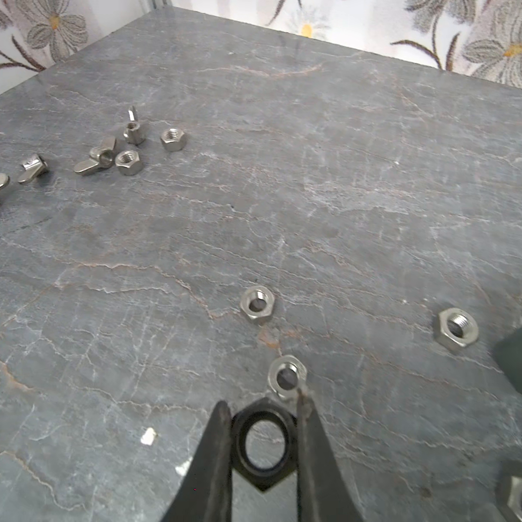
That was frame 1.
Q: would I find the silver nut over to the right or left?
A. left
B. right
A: B
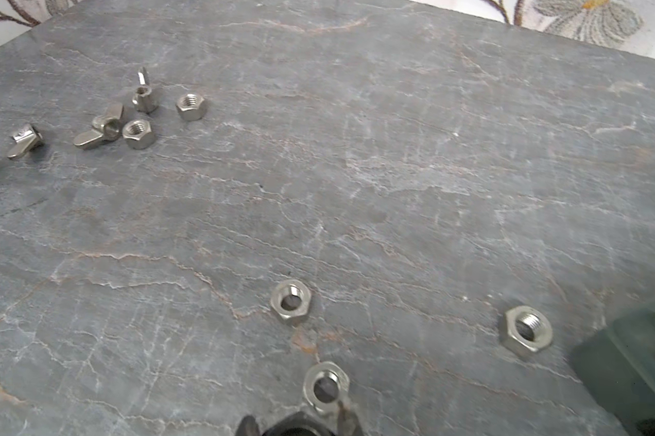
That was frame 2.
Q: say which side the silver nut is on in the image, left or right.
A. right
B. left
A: A
